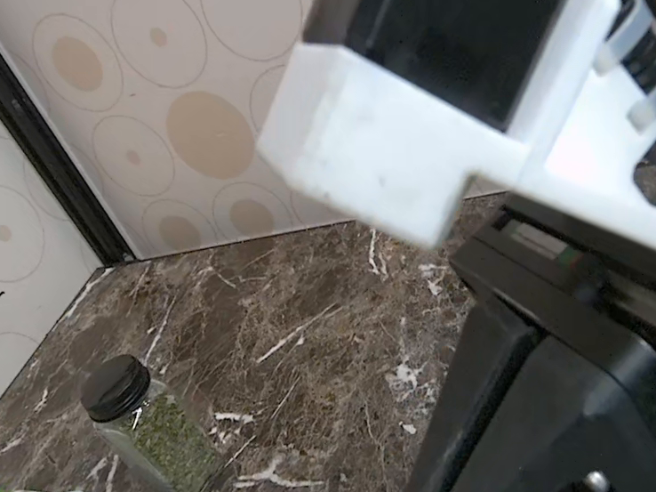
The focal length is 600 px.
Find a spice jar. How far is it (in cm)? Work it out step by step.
Position in the image: (145, 417)
Edge pixels: (91, 373), (205, 482)
Size in the image = √((205 − 91)² + (482 − 373)²) = 158 px
Real size ≈ 10.8 cm
Depth = focal length × real size / size in the image = 600 × 10.8 / 158 = 41.0 cm
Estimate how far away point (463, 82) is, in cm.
8.6
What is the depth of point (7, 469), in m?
0.52
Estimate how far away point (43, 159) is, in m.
0.71
